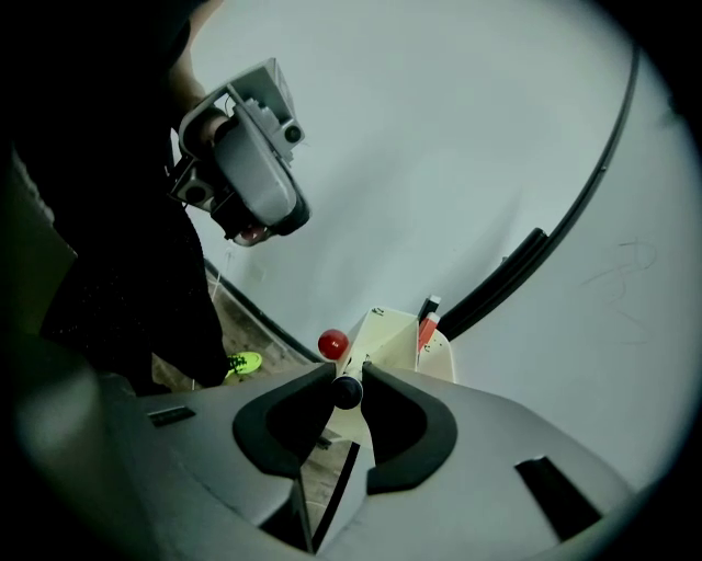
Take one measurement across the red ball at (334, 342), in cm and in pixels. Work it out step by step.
Physical size ≈ 2.9 cm
Edges: (322, 355), (344, 333)
Apparent size = √((344 − 322)² + (355 − 333)²) = 31 px
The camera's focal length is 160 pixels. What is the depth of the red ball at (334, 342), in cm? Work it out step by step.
Distance from the camera = focal length × physical size / apparent size = 160 × 2.9 / 31 = 15.0 cm
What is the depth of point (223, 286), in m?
0.995
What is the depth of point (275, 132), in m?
0.107
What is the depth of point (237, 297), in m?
0.995
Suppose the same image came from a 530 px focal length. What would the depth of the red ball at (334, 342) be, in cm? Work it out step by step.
Distance from the camera = focal length × physical size / apparent size = 530 × 2.9 / 31 = 49.6 cm
